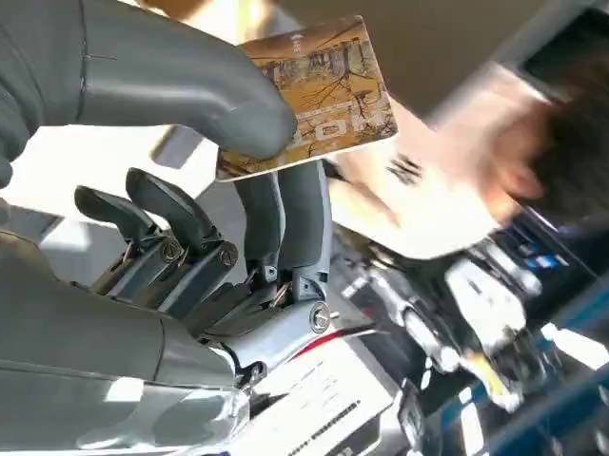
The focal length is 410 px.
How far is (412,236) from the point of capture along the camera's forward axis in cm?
85.5

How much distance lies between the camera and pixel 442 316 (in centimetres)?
192.5

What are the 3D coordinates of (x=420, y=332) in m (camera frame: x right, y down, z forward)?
(0.521, 0.472, 1.871)

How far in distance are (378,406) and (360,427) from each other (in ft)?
1.435

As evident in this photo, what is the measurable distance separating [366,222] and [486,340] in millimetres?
1242

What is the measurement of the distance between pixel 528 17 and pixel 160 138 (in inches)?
15.24

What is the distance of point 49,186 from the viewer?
427mm

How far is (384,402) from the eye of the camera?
6407mm

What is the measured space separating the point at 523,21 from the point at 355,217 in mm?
612

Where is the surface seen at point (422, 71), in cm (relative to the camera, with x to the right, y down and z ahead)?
(8.4, -11.1, 29.4)

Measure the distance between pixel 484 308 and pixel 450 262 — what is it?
252 millimetres

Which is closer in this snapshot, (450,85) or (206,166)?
(450,85)

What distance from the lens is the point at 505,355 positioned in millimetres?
1878

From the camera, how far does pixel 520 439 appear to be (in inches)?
139.35

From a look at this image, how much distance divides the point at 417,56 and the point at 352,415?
22.558 feet

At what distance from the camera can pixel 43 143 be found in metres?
0.387

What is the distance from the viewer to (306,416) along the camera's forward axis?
6463mm

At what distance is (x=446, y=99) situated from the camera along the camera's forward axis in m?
0.279

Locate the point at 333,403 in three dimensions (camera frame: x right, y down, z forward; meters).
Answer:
(0.453, 2.769, 6.468)
